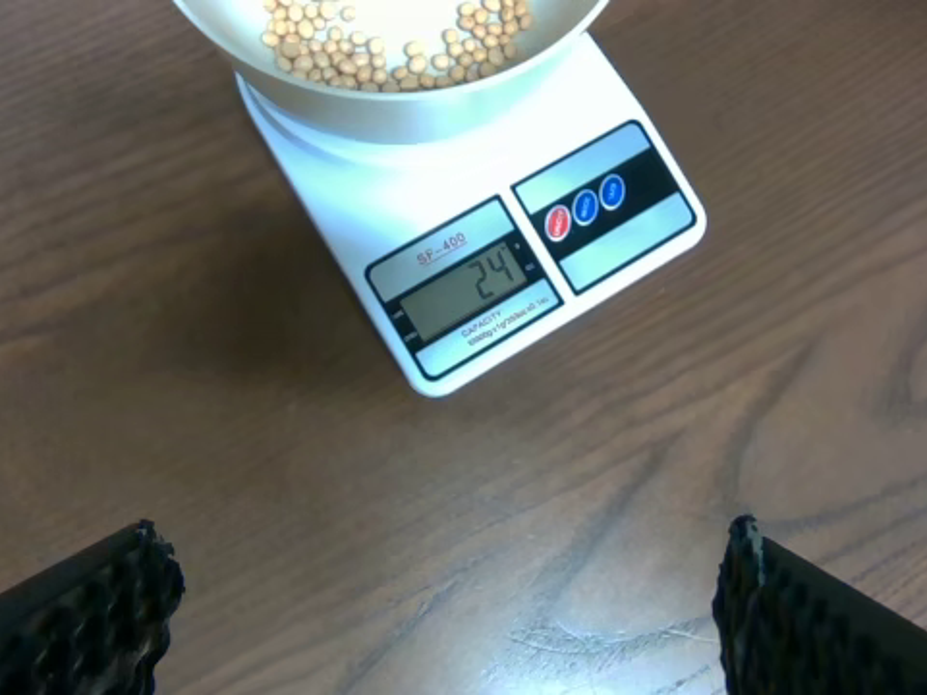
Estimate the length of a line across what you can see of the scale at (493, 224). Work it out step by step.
Physical span ≈ 15.1 cm
Edge pixels: (329, 246), (617, 73)
Span in the image = √((617 - 329)² + (246 - 73)²) = 336 px
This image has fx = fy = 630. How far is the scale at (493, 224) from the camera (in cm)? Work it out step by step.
Distance from the camera = focal length · physical span / span in the image = 630 · 15.1 / 336 = 28.3 cm
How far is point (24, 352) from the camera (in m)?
0.27
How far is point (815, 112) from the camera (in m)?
0.31
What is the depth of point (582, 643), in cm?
25.3
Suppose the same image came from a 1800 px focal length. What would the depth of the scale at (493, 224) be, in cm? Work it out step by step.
Distance from the camera = focal length · physical span / span in the image = 1800 · 15.1 / 336 = 80.9 cm
